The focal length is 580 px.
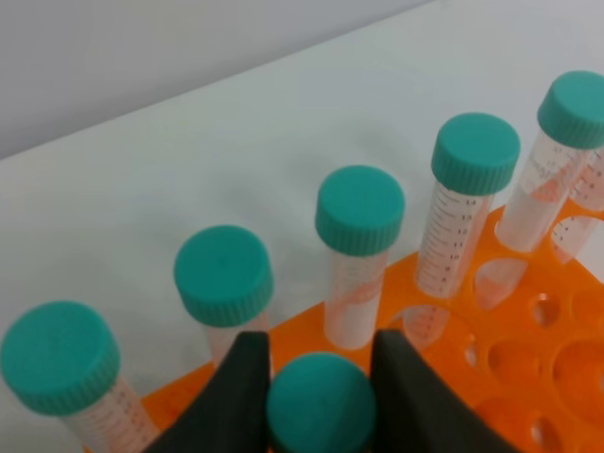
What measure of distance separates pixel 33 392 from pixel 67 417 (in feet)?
0.04

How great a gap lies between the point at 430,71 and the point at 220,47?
0.12m

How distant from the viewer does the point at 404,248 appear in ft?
0.89

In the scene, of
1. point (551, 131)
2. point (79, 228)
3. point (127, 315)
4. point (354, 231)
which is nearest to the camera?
point (354, 231)

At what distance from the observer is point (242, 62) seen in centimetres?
35.7

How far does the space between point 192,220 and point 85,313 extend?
16.3 cm

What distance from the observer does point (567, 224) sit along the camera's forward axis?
0.23 metres

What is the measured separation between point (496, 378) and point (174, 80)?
0.24m

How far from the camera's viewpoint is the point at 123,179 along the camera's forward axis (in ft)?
0.97

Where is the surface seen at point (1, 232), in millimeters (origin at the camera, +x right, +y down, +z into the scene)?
(-139, 3, 273)

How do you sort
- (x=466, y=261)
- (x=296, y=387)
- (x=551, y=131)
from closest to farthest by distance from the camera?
(x=296, y=387) → (x=551, y=131) → (x=466, y=261)

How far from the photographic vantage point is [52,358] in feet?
0.37

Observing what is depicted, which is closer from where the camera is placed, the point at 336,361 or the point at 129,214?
the point at 336,361

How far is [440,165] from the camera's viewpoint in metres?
0.15

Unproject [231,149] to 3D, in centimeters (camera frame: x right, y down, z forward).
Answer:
(-3.7, -4.1, 30.9)

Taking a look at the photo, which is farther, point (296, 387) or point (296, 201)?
point (296, 201)

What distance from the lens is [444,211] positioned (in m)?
0.16

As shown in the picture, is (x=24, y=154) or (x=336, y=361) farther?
(x=24, y=154)

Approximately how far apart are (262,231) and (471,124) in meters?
0.14

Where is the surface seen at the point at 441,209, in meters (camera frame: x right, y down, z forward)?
(0.039, -0.005, 0.162)

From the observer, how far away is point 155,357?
0.24 m

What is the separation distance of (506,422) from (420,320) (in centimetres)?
4.1

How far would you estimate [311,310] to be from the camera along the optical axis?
0.19 metres
